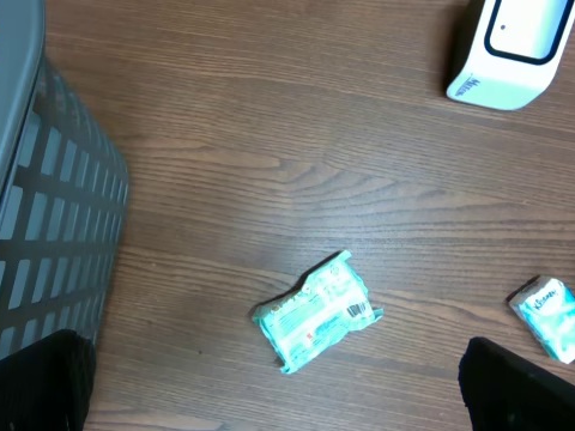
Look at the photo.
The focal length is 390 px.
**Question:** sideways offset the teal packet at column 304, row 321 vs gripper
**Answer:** Right by 0.030 metres

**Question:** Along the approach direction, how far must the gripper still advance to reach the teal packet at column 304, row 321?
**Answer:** 0.228 metres

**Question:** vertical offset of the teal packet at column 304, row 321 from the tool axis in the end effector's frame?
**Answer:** Down by 0.189 metres

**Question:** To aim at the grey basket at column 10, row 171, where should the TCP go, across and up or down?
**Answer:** Left by 0.103 metres, up by 0.021 metres

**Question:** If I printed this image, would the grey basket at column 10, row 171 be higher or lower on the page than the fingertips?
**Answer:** Higher

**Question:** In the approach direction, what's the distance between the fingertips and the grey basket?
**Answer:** 0.073 metres

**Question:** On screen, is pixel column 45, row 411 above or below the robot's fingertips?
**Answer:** Below

